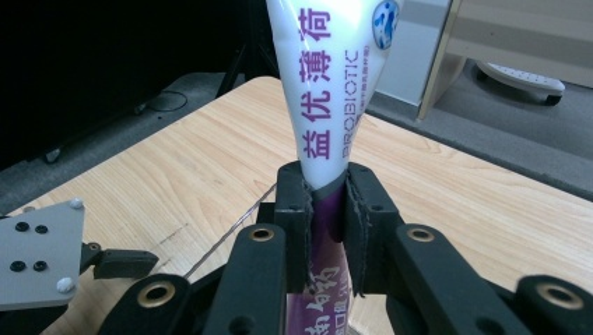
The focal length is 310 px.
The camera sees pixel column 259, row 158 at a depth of 35 cm.
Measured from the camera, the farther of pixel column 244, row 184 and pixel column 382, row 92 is pixel column 382, row 92.
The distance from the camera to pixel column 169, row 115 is 144 cm.
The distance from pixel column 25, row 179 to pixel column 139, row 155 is 116 cm.
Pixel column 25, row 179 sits 115 cm from the camera.
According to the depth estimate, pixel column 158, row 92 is 143 cm from the camera.
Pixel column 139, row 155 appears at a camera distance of 36 cm.
